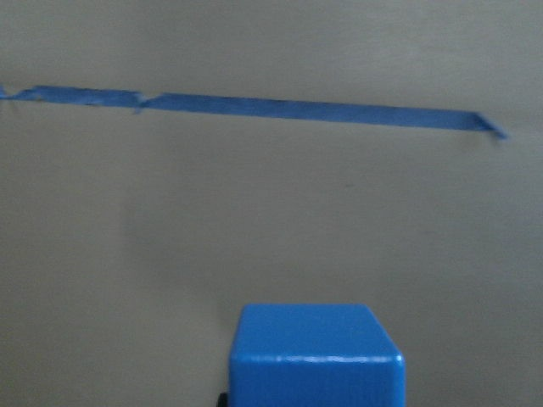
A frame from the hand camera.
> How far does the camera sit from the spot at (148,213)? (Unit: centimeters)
Roughly 22.1 centimeters
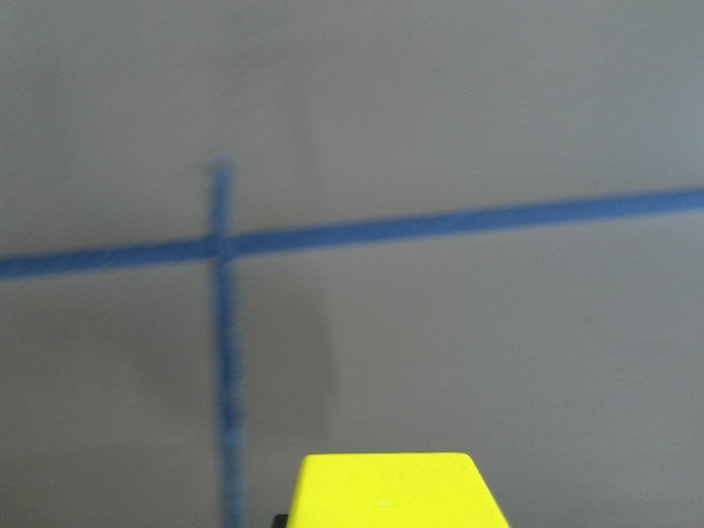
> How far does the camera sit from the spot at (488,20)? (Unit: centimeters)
Roughly 21.5 centimeters
